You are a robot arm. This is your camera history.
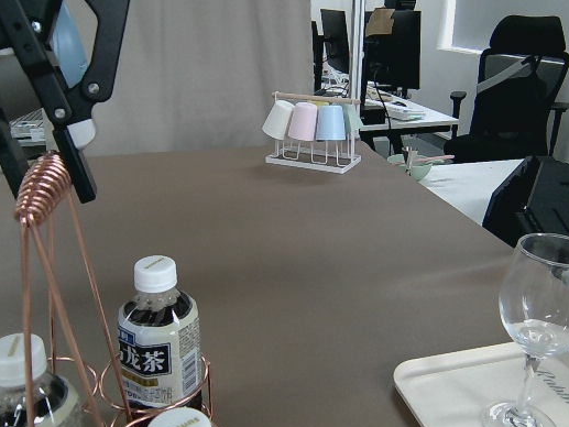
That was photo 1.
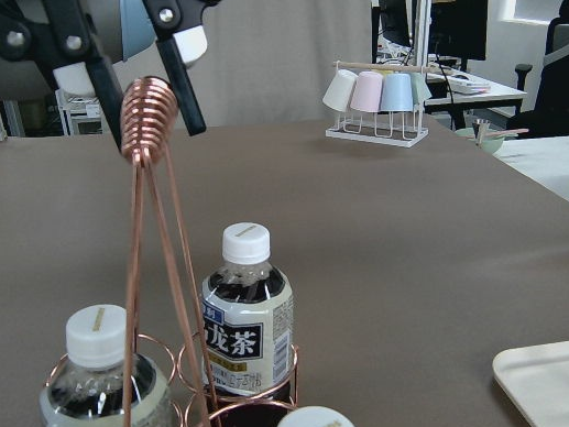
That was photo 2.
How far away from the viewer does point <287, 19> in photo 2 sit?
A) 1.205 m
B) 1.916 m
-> B
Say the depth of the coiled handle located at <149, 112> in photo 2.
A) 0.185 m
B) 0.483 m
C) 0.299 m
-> A
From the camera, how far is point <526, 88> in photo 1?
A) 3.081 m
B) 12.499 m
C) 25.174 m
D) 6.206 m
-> A
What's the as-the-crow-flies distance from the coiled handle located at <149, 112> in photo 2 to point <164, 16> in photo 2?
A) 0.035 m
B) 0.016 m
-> A
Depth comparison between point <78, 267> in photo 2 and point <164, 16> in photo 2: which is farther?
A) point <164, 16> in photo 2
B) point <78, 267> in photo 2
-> B
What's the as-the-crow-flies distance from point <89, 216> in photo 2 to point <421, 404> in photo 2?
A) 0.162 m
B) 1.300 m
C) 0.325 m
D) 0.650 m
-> D
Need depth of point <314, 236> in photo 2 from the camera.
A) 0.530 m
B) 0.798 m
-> B
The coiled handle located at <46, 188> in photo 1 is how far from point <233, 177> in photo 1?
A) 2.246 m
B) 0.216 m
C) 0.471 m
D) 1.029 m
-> D
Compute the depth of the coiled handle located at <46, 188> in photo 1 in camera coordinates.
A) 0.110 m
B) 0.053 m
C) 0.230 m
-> C
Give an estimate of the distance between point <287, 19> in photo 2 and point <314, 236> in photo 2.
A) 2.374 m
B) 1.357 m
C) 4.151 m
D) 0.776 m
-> B
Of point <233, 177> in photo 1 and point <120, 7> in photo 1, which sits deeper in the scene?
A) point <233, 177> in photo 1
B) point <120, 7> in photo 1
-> A
